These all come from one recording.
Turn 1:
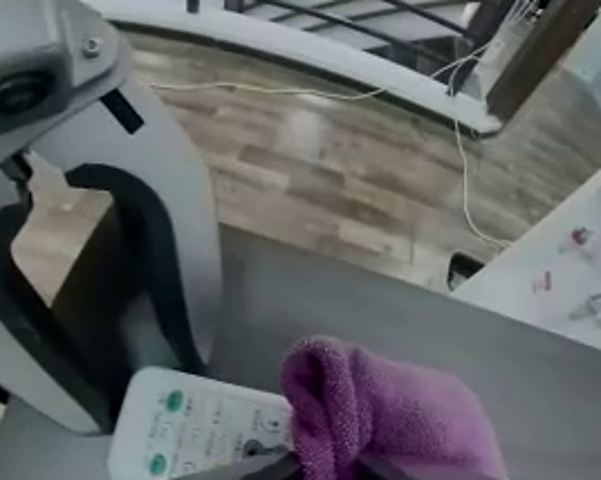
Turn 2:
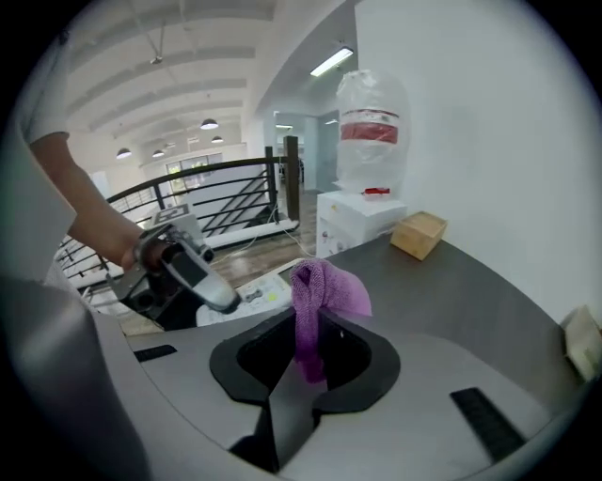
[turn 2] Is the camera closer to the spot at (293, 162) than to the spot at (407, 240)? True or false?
false
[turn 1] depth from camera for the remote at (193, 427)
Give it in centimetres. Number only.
11.4
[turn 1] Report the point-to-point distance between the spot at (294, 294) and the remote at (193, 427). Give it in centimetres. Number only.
8.3
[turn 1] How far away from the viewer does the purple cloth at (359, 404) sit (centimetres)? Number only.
10.4
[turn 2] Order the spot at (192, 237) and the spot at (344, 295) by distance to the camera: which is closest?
spot at (344, 295)
